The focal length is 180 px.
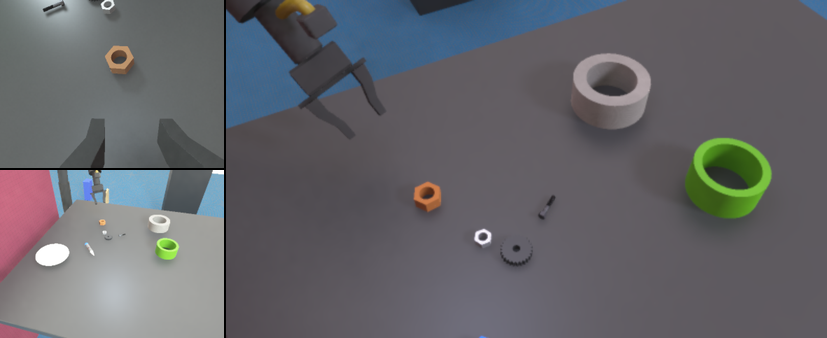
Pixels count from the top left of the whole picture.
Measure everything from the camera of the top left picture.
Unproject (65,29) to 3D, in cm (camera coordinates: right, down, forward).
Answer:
(-7.4, -8.6, 27.7)

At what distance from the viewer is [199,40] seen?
235 mm

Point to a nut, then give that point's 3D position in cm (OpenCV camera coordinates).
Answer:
(118,53), at (0.9, -4.1, 23.9)

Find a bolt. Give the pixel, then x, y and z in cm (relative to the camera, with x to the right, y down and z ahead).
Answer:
(54, 6), at (-9.7, -13.0, 29.0)

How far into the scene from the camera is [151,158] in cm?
19.9

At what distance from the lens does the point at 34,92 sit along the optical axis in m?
0.248

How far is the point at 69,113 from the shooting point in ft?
0.754

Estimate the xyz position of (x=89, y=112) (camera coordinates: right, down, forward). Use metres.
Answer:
(-0.028, 0.035, 0.226)

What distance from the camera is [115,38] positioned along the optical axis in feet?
0.845

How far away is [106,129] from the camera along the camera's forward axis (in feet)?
0.710

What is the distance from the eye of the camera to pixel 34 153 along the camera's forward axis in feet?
0.722

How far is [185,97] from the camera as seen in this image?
0.215 m
